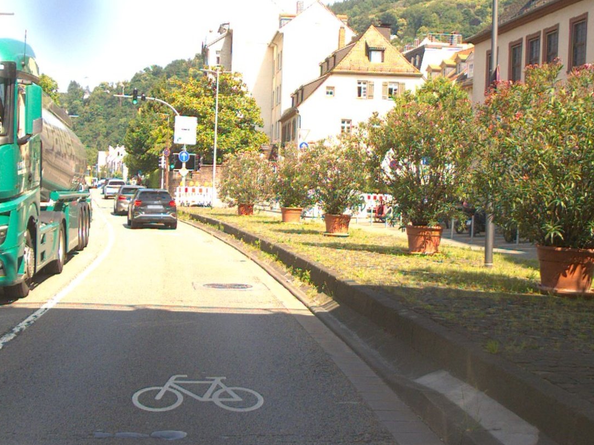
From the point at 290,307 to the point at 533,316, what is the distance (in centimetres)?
423

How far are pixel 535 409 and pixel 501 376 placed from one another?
61 centimetres

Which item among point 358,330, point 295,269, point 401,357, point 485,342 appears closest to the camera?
point 485,342

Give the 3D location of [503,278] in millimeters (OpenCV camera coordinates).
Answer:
(3135, 805, 13874)

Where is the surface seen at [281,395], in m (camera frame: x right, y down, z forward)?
(-0.13, 1.29, 6.98)

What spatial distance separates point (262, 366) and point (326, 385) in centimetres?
103

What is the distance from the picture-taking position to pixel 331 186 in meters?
25.7

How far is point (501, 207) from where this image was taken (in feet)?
39.1

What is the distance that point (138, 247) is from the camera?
24.2m

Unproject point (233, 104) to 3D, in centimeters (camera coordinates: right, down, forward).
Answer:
(-517, -919, 7240)

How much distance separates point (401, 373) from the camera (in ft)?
25.4

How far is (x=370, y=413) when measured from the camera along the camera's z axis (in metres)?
6.42

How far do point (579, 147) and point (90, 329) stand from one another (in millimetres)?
5948

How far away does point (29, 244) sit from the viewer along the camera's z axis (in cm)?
1275

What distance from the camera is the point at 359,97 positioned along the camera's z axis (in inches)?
2801

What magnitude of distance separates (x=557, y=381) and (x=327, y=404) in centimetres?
176

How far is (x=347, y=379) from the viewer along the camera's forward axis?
7.68 m

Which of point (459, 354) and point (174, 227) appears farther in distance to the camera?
point (174, 227)

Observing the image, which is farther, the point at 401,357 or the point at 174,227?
the point at 174,227

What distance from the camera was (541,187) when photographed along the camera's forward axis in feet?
37.7

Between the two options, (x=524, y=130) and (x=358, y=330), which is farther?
(x=524, y=130)

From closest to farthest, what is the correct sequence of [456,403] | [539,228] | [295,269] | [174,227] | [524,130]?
1. [456,403]
2. [524,130]
3. [539,228]
4. [295,269]
5. [174,227]

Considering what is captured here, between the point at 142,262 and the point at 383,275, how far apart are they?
322 inches
